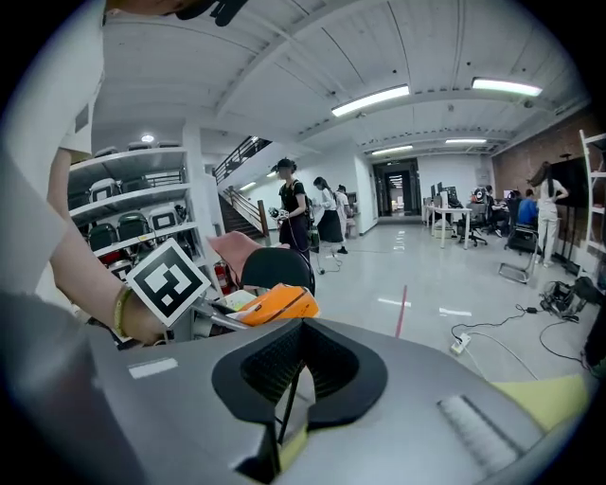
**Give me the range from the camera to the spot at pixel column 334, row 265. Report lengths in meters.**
2.341 meters

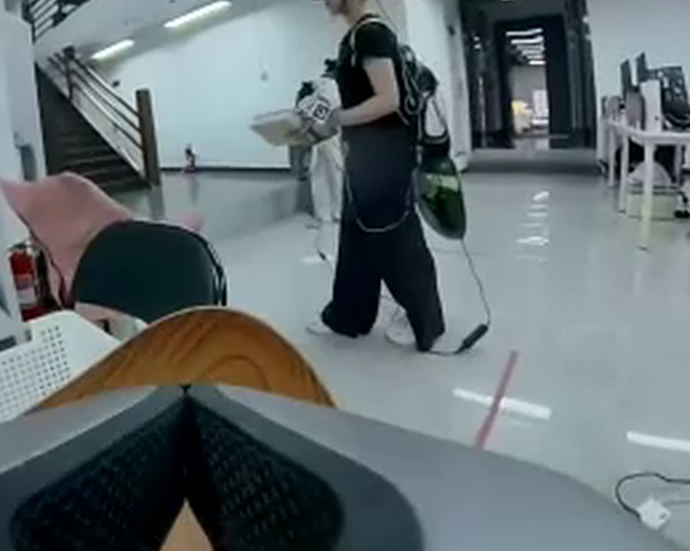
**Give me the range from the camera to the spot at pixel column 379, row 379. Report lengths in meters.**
1.629 meters

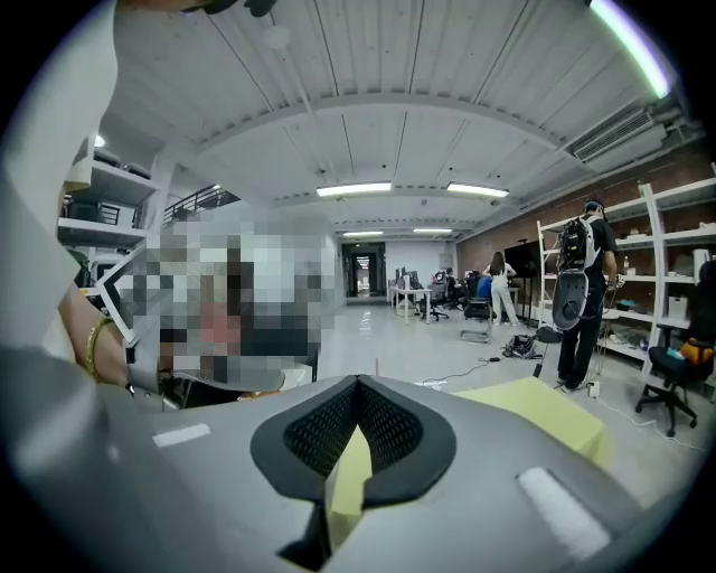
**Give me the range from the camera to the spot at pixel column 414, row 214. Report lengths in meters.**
4.511 meters

